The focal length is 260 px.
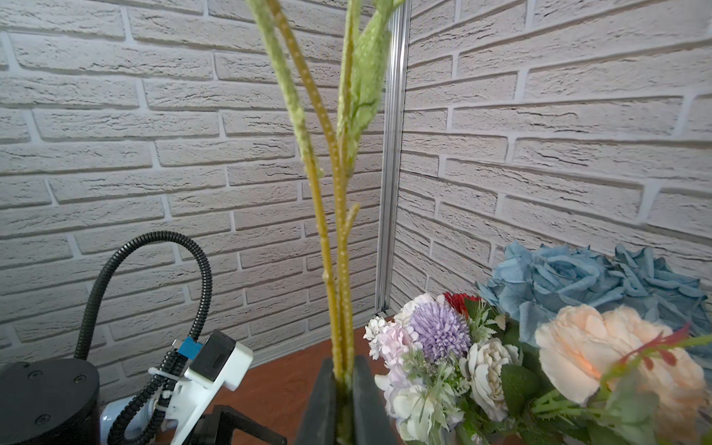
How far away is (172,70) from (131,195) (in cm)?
22.3

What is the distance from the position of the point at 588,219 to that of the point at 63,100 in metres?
0.802

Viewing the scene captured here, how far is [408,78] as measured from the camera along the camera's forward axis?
65.1 centimetres

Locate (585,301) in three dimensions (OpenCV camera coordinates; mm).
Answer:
(176, 57, 209)

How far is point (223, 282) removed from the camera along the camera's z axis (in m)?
0.594

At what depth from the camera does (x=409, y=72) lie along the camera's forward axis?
64.5 centimetres

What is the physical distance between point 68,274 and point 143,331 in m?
0.169

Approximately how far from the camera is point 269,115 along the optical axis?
0.544m

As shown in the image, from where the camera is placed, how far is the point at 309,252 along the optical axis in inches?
27.07

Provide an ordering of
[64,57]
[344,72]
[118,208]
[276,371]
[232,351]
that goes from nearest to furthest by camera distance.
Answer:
[344,72] → [232,351] → [64,57] → [118,208] → [276,371]

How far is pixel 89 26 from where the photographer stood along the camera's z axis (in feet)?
1.252

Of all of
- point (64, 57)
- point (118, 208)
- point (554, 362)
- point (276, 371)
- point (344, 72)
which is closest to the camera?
point (344, 72)

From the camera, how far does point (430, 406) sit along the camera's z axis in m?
0.234

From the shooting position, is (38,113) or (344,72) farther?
(38,113)

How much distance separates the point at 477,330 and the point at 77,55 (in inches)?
25.91

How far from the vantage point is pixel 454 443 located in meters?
0.242

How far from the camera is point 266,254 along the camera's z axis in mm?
627

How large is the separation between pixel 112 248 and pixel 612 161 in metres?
0.805

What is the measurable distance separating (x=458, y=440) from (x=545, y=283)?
0.162 metres

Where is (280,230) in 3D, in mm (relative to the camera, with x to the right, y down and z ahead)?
(-184, 18, 629)

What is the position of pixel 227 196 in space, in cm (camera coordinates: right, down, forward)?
(-27.5, -5.2, 54.7)

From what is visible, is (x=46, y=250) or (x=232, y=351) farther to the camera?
(x=46, y=250)
